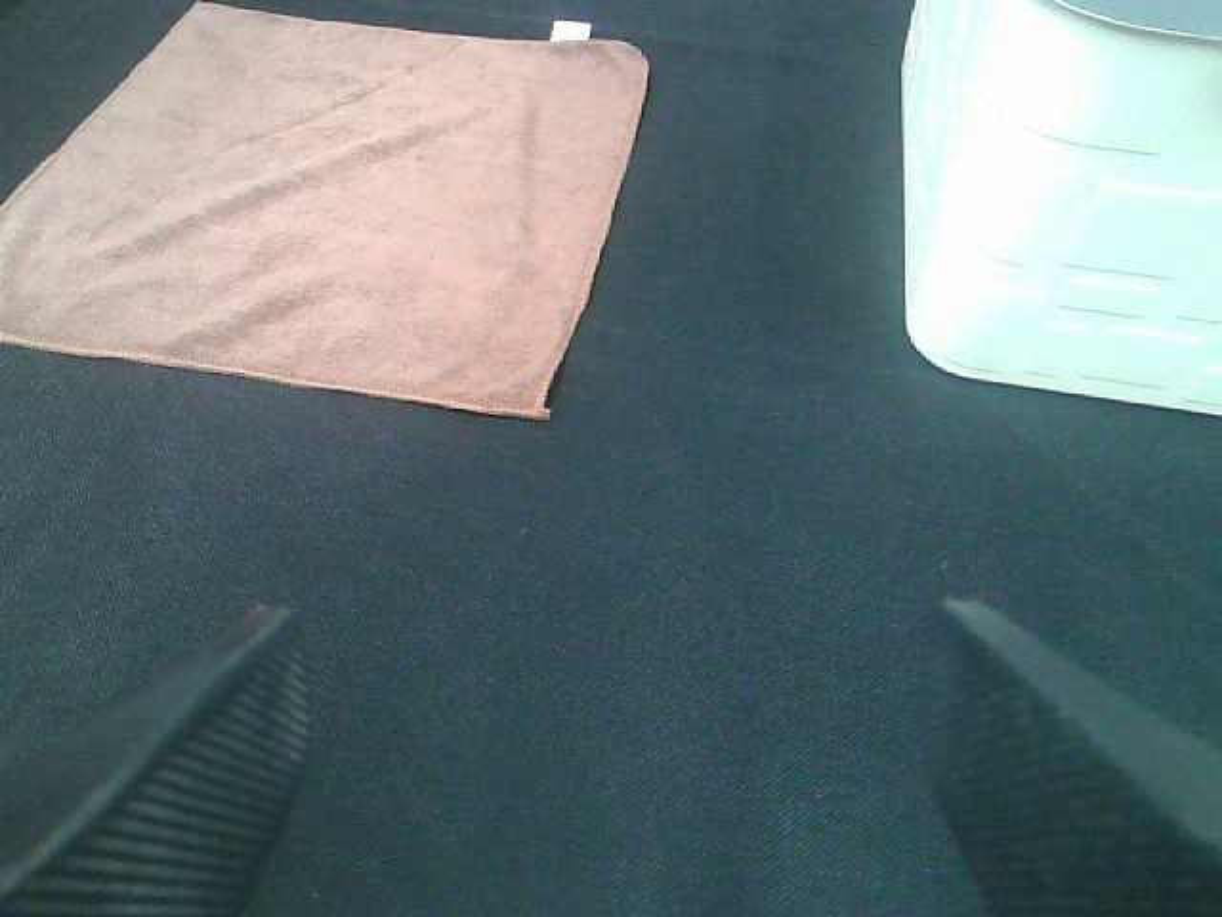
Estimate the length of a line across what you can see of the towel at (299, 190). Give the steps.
Actual size ≈ 33.2 cm
Edge pixels: (50, 155), (606, 234)
Size in pixels = √((606 − 50)² + (234 − 155)²) = 562 px
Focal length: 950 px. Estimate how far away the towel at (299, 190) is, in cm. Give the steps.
Depth = focal length × actual size ÷ size in pixels = 950 × 33.2 ÷ 562 = 56.1 cm
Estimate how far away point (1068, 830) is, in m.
0.089
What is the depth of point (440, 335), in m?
0.490
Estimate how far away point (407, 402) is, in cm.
46.2
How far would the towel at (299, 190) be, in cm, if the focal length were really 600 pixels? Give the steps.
Depth = focal length × actual size ÷ size in pixels = 600 × 33.2 ÷ 562 = 35.4 cm
